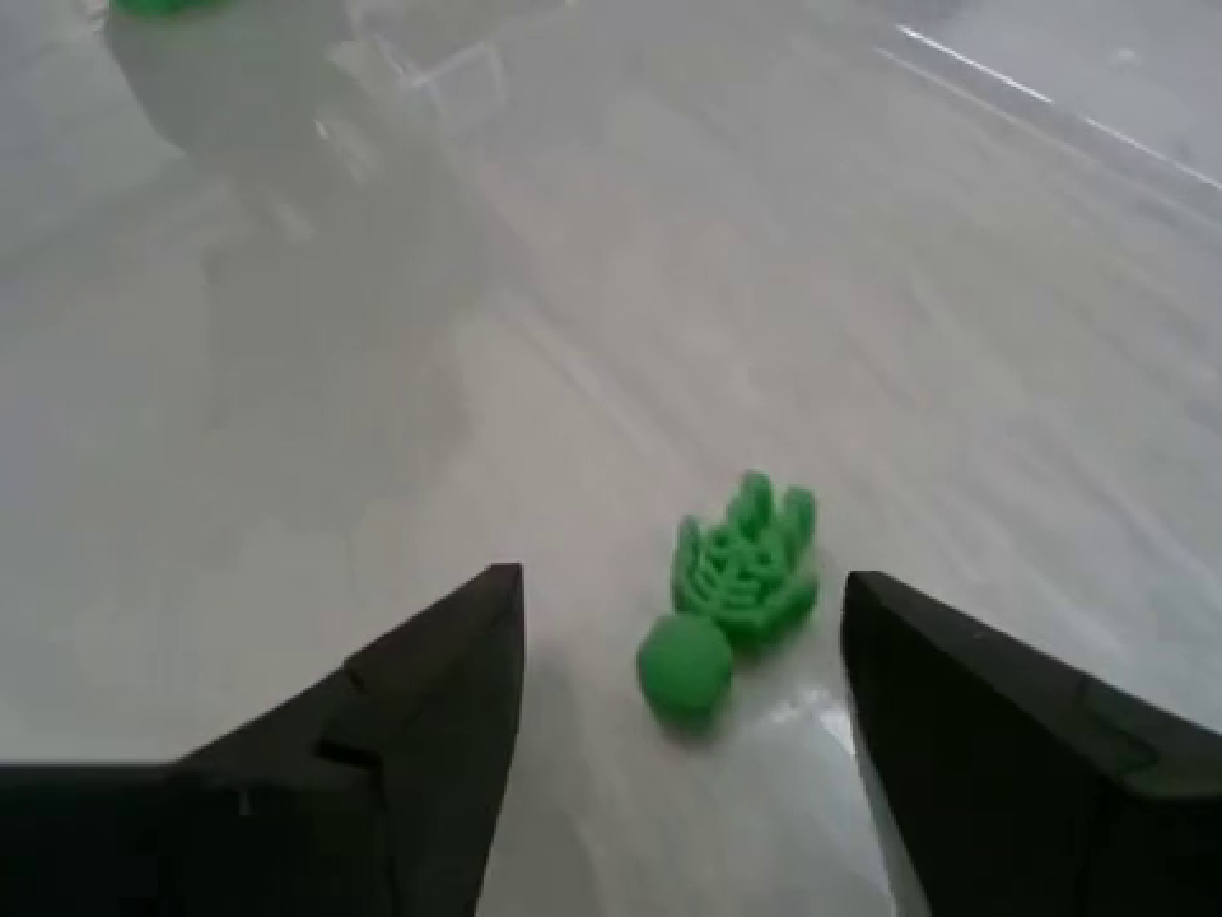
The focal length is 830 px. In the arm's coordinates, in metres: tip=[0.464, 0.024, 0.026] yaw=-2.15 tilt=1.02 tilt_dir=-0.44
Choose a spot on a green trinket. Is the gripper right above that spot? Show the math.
Green trinket: at (731, 587)
Where the gripper would land: (696, 629)
Gap right in the image ~ 0.006 m
Gap up in the image ~ 0.006 m
Image right, in the arm's axes = (cos(yaw), sin(yaw)) = (cos(-2.15), sin(-2.15)) = (-0.547, -0.837)
Image up, in the arm's axes = (-sin(yaw), cos(yaw)) = (0.837, -0.547)
Move = gap right * image right + gap up * image up = 0.006 * (-0.547, -0.837) + 0.006 * (0.837, -0.547) = (0.002, -0.008) m
Goal = tip + move = (0.464, 0.024) + (0.002, -0.008) = (0.466, 0.016) m
Distance to move = sqrt(0.002**2 + (-0.008)**2) = 0.008 m
Lined up (within 0.02 m)? 0.008 < 0.02, so yes
